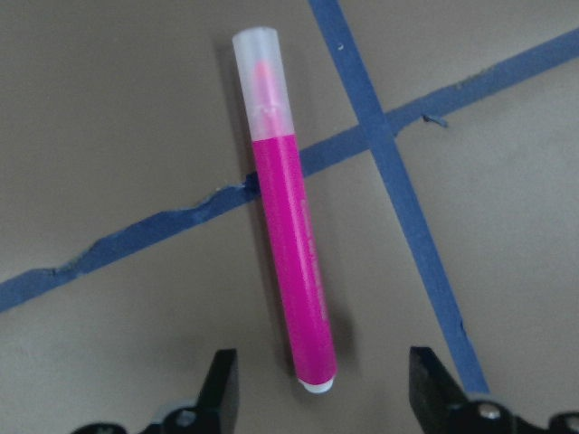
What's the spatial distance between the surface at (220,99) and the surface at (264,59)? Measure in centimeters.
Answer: ~2.3 cm
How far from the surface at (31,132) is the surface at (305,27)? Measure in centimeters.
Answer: ~10.5 cm
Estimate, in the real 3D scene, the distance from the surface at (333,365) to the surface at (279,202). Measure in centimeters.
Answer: ~6.7 cm
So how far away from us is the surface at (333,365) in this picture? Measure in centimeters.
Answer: ~16.2 cm
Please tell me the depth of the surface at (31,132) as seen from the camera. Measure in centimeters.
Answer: ~14.9 cm
